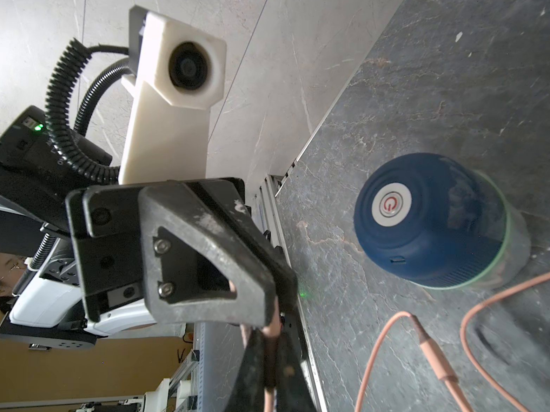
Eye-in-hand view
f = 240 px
[INFO] the spot at (136, 208) distance to camera: 11 cm.
[INFO] depth reading for the spot at (231, 154): 59 cm.
[INFO] spatial distance the spot at (335, 145) to the spot at (309, 314): 26 cm.
[INFO] the spot at (335, 145) observed depth: 41 cm.
